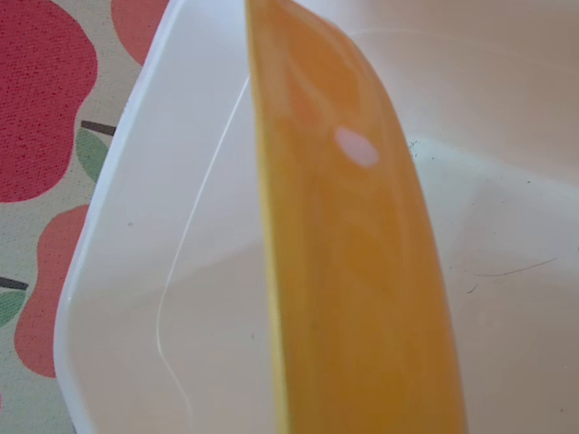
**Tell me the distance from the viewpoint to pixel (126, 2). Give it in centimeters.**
55cm

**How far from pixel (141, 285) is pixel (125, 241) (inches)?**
1in

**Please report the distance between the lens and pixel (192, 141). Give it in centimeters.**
29cm

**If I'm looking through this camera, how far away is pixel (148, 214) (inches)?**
12in

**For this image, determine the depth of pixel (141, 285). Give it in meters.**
0.30m

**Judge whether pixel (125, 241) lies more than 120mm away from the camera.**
yes

